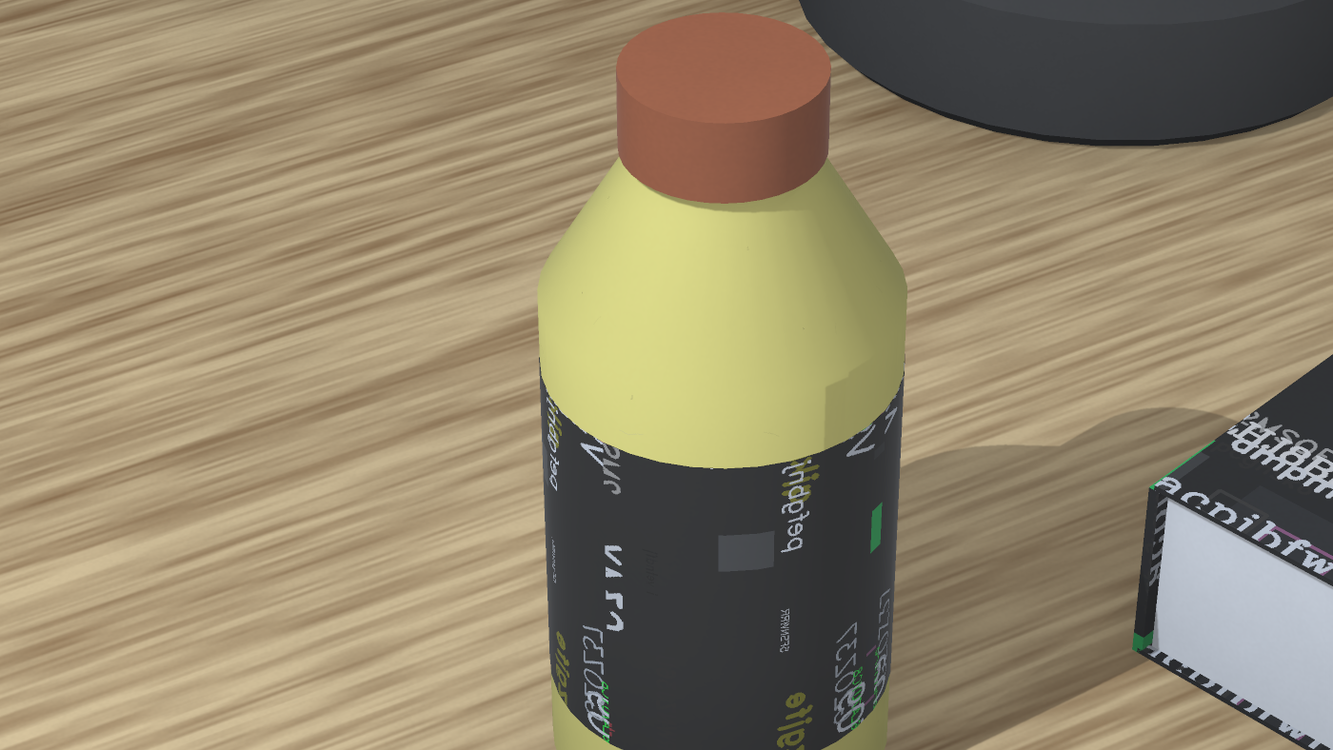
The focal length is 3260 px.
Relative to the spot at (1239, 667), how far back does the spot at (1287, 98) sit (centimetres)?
13.8 centimetres
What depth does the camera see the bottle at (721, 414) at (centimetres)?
45.6 centimetres
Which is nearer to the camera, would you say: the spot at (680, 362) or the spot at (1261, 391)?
the spot at (680, 362)
